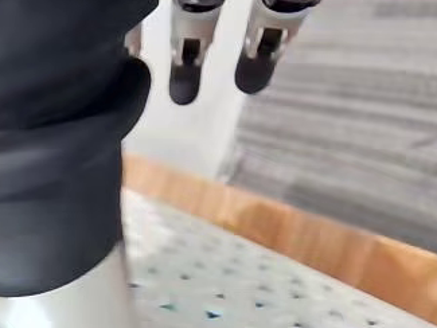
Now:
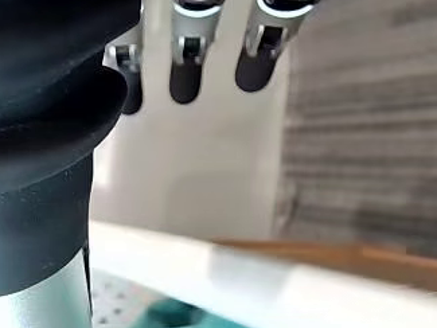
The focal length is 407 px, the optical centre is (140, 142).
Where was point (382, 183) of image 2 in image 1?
[321, 163]
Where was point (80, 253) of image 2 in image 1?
on the gripper
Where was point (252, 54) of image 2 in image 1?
on the gripper
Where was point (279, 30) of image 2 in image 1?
on the gripper
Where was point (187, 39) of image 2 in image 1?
on the gripper
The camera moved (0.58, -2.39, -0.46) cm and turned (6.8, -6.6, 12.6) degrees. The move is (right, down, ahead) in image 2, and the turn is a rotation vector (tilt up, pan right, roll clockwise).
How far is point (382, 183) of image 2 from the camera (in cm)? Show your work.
In image 1: (321, 163)
Lens distortion: small
Without the rotation = (321, 163) rotated by (-6.8, 6.6, -12.6) degrees = (388, 166)
Disparity in y = 166 − 183 = -17 px
Pixels from centre = 166 − 142 = 24 px
Depth = (focal length × move down − pixels from centre × move ahead) / disparity = (407 × (-2.39) − 24 × (-0.46)) / (-17) = (-972.73 − (-11.04)) / (-17) = -961.69 / (-17) = 56.6 cm
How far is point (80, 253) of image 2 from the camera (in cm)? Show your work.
In image 1: it moves with the camera, so can't triangulate
Estimated depth ≈ 7.2 cm
